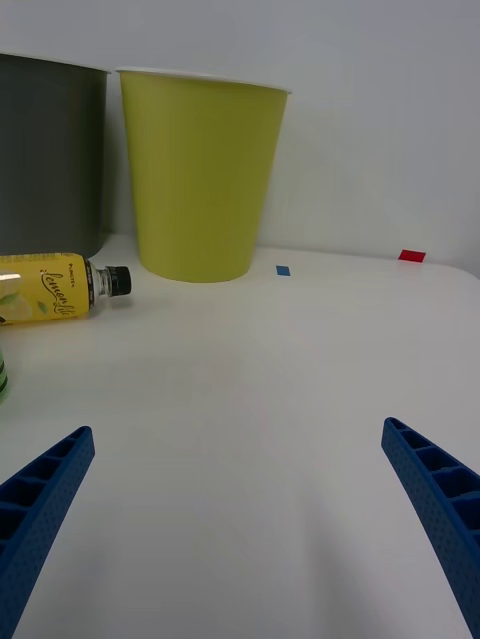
Depth check: which is nearer the camera, point [208, 261] or point [109, 439]? point [109, 439]
Depth check: which is nearer the camera, point [365, 292] or point [195, 444]? point [195, 444]
Depth check: which is nearer the camera, point [428, 234] or point [275, 11]? point [275, 11]
Please report the distance between the lens and point [414, 336]. 44.8 centimetres
What is the distance between point [195, 444] and point [414, 336], measured point to point? 29.9 centimetres
Can you estimate how far point [428, 234] is from point [275, 11]? 41.9 centimetres
